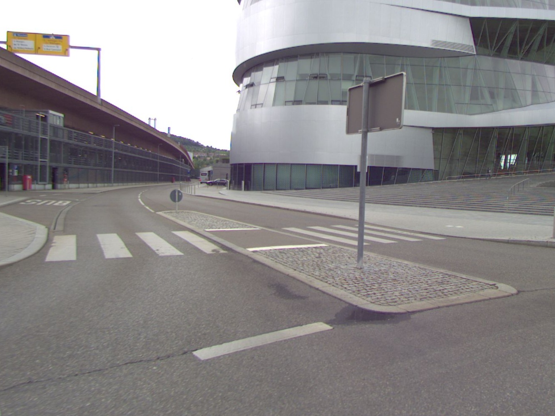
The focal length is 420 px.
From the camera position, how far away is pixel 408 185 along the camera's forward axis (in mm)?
49830

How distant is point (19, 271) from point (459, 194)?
124ft

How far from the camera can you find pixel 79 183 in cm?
4997

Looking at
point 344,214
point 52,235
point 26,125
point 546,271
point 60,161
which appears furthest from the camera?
point 60,161

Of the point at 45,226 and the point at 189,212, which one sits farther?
the point at 189,212

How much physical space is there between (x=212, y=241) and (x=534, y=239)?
29.1ft

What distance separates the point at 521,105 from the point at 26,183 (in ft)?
211

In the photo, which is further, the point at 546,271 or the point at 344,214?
the point at 344,214

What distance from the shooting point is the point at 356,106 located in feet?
26.6

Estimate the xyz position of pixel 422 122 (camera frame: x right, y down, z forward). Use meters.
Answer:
(19.97, -11.33, 56.23)

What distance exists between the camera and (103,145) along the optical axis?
56987 millimetres

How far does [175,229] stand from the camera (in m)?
13.0

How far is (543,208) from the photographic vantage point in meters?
29.4

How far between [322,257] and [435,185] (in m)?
44.5

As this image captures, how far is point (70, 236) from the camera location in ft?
36.9

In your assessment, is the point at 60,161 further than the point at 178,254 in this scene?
Yes

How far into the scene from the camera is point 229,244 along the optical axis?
10060mm

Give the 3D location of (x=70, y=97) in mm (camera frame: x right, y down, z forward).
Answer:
(-24832, -12807, 51332)

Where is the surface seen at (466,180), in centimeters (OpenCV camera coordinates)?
(2474, -350, 5326)

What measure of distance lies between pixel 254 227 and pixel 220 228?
3.84 feet

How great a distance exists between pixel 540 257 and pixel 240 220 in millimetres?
9819

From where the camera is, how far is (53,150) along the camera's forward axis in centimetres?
4758

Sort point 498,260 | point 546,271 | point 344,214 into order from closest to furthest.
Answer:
point 546,271 → point 498,260 → point 344,214
